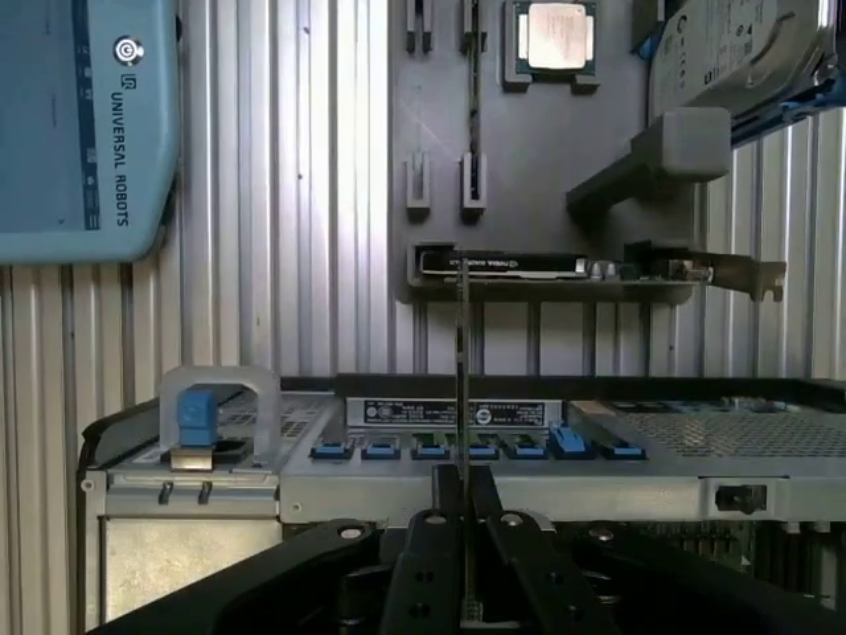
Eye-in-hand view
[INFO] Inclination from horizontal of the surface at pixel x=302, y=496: 2 degrees
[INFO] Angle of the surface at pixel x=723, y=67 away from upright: 0 degrees
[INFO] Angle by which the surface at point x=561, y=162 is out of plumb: 89 degrees
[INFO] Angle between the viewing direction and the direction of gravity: 3 degrees
